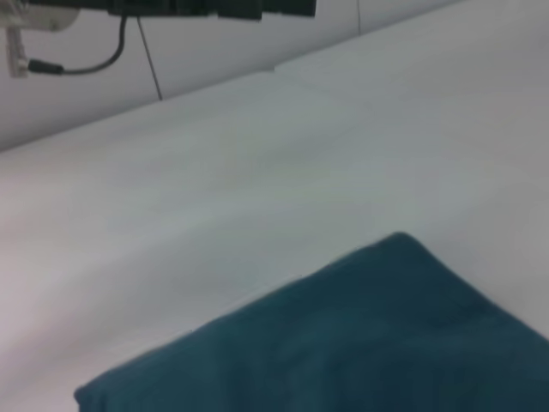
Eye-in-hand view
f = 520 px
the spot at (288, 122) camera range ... 0.659 m
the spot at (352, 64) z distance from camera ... 0.813 m
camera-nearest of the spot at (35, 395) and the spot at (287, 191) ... The spot at (35, 395)
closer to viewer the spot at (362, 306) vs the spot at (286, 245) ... The spot at (362, 306)
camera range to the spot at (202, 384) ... 0.296 m
